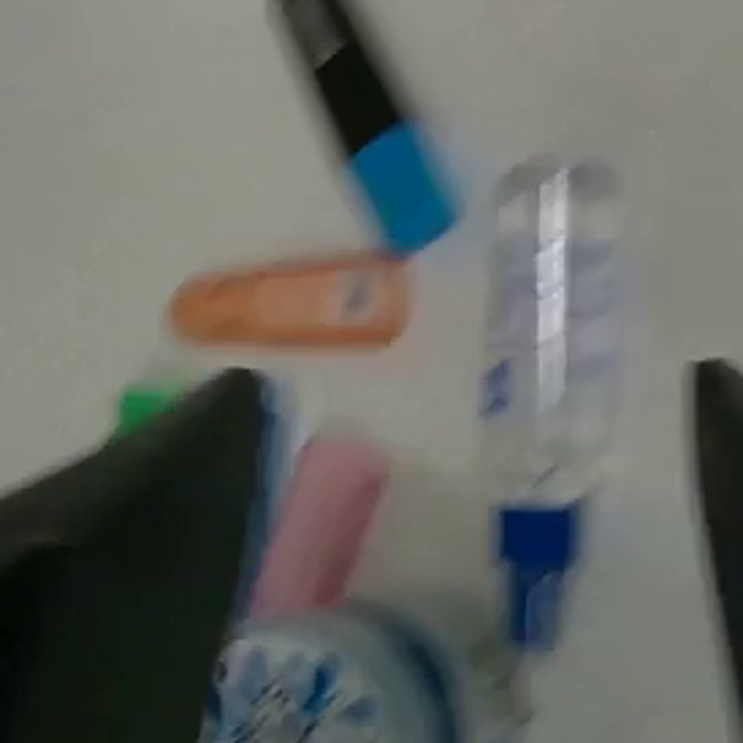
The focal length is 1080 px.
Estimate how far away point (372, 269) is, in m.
0.320
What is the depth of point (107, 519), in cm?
9.3
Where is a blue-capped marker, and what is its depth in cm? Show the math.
Pixel: (391, 164)
Edge pixels: (331, 122), (395, 92)
Size in the image = sqrt((395 - 331)^2 + (122 - 92)^2) = 71 px
Real size ≈ 2.2 cm
Distance from the camera = focal length * real size / size in the image = 1080 * 2.2 / 71 = 33.5 cm
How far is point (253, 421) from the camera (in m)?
0.142
